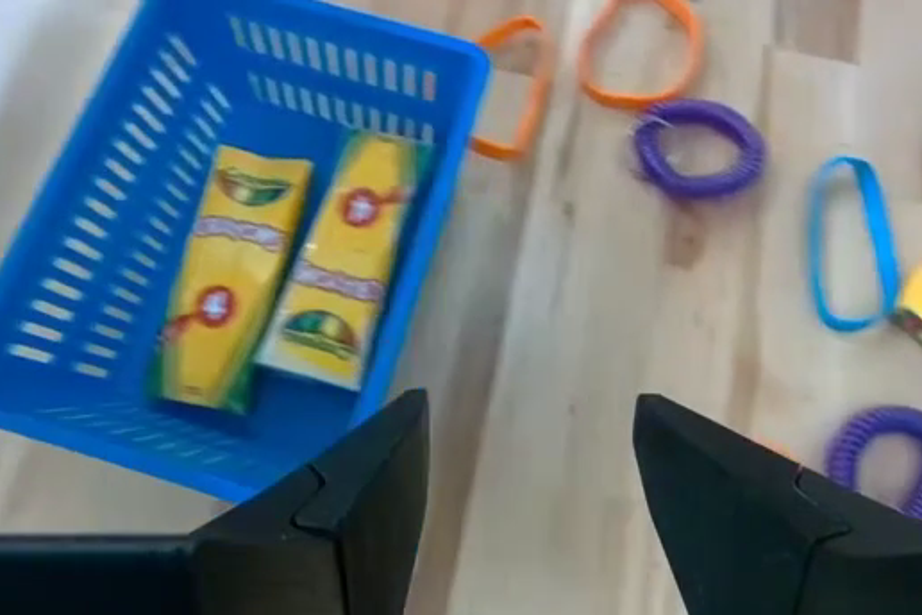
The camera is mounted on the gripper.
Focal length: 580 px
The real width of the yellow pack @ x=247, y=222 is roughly 3.4 centimeters.
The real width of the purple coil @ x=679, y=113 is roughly 5.5 centimeters.
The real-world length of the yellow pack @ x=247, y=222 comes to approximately 9.3 centimeters.
